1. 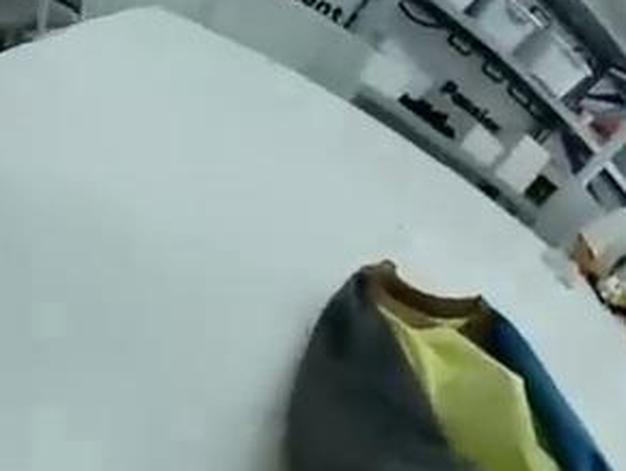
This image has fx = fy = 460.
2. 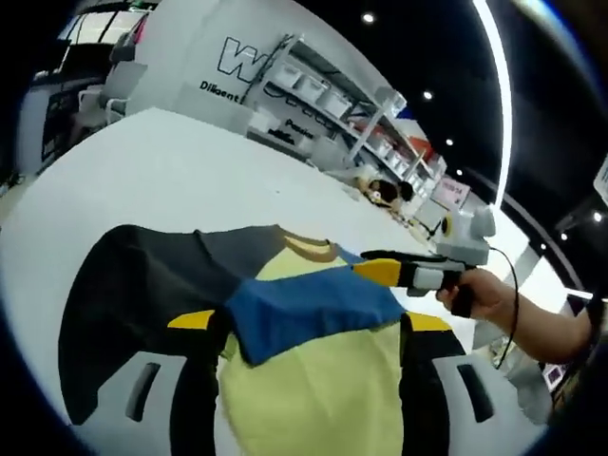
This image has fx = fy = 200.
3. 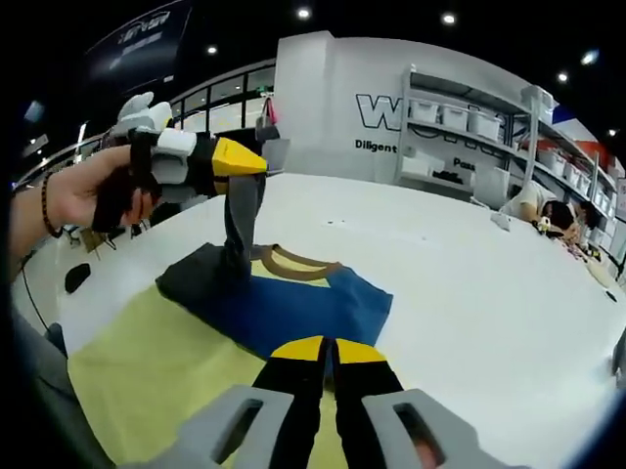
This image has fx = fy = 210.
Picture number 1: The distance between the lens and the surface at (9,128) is 27.2 centimetres.
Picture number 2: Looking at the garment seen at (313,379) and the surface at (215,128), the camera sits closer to the garment seen at (313,379).
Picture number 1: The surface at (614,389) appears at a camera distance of 58.7 centimetres.
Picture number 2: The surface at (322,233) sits 43.3 centimetres from the camera.
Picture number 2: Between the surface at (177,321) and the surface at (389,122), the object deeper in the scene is the surface at (389,122).
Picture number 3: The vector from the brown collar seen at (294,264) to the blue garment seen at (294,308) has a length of 9.9 centimetres.
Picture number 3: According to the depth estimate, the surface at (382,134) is 223.5 centimetres from the camera.
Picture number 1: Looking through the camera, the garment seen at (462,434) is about 23.3 centimetres away.
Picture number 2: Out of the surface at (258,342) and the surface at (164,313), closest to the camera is the surface at (164,313).
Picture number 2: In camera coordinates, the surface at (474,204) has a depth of 420.1 centimetres.
